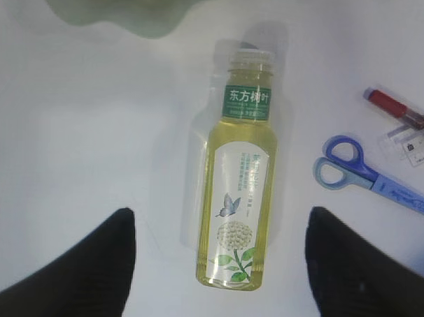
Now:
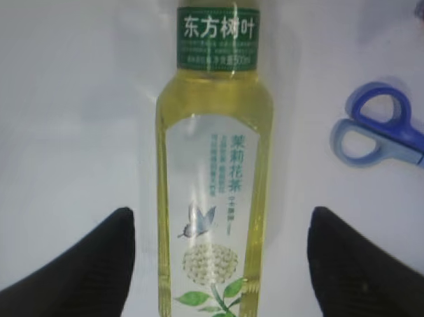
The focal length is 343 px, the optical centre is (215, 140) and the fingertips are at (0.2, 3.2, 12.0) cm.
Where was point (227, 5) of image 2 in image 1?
[254, 85]
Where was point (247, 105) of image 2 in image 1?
[262, 139]
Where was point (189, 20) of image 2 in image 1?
[233, 92]
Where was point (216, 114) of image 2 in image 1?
[245, 142]
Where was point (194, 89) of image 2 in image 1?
[232, 127]
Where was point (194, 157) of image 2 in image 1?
[230, 165]
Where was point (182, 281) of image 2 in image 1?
[215, 247]
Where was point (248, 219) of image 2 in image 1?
[259, 207]
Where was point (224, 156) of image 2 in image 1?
[248, 166]
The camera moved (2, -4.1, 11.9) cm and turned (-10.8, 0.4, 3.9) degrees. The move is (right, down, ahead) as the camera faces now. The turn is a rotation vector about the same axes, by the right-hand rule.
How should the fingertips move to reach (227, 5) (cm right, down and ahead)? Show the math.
Match in image 1: (254, 85)
Lens distortion: small
With the camera's turn undone = (254, 85) rotated by (10.8, -0.4, -3.9) degrees = (247, 13)
Shift in x = 247 - 227 = 20 px
Pixels from centre = 247 - 215 = 32 px
Depth = (focal length · move right - pixels from centre · move ahead) / shift = (343 · 2 - 32 · 11.9) / 20 = (686 - 380.8) / 20 = 305.2 / 20 = 15.3 cm
Right of the camera = (x - centre x) · depth / focal length = (227 - 215) · 15.3 / 343 = 0.5 cm
Down from the camera = (y - centre y) · depth / focal length = (5 - 140) · 15.3 / 343 = -6.0 cm
Offset = (right, down, depth) - fingertips = (0.5, -6.0, 15.3) - (0.2, 3.2, 12.0) = (0.3, -9.2, 3.3) cm
Would closing now pinch that exact spot? no
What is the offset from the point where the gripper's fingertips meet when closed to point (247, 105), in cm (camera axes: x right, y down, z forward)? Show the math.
Match in image 1: (262, 139)
Lens distortion: small
With the camera's turn undone = (262, 139) rotated by (10.8, -0.4, -3.9) degrees = (258, 70)
Shift in y = 70 - 105 = -35 px
Pixels from centre = 70 - 140 = -70 px
Depth = (focal length · move down - pixels from centre · move ahead) / shift = (343 · (-4.1) - (-70) · 11.9) / (-35) = (-1406.3 - (-833)) / (-35) = -573.3 / (-35) = 16.4 cm
Right of the camera = (x - centre x) · depth / focal length = (247 - 215) · 16.4 / 343 = 1.5 cm
Down from the camera = (y - centre y) · depth / focal length = (105 - 140) · 16.4 / 343 = -1.7 cm
Offset = (right, down, depth) - fingertips = (1.5, -1.7, 16.4) - (0.2, 3.2, 12.0) = (1.3, -4.9, 4.4) cm
Would closing now pinch that exact spot? no
